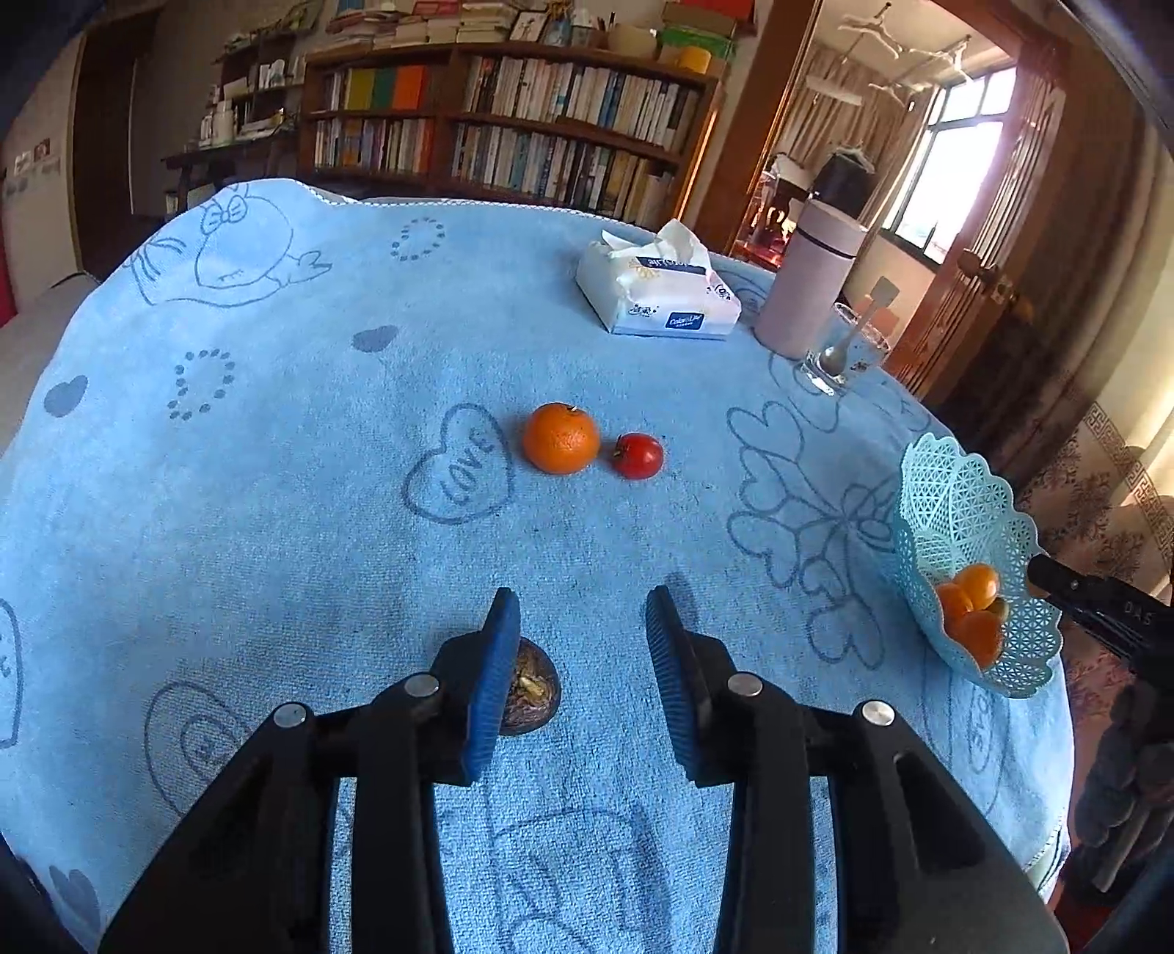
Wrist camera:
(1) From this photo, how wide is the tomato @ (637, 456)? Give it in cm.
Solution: about 2.9 centimetres
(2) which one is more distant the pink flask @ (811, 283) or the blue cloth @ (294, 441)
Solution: the pink flask
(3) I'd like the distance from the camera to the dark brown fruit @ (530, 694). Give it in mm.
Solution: about 123 millimetres
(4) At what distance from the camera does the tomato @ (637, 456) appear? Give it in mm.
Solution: about 241 millimetres
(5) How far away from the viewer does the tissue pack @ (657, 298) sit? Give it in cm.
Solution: about 33.0 centimetres
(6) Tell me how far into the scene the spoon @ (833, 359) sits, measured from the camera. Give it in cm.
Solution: about 37.5 centimetres
